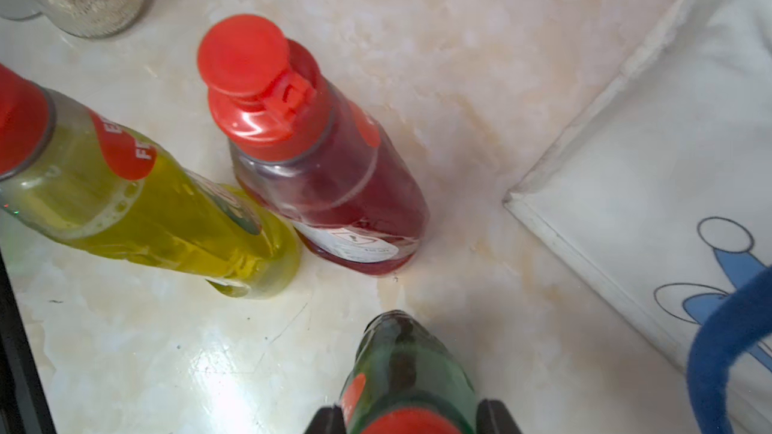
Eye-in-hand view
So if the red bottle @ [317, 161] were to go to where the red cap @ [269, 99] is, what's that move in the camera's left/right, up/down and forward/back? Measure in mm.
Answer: Left 5 millimeters / up 11 millimeters / back 25 millimeters.
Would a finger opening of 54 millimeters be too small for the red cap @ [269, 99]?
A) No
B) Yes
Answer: A)
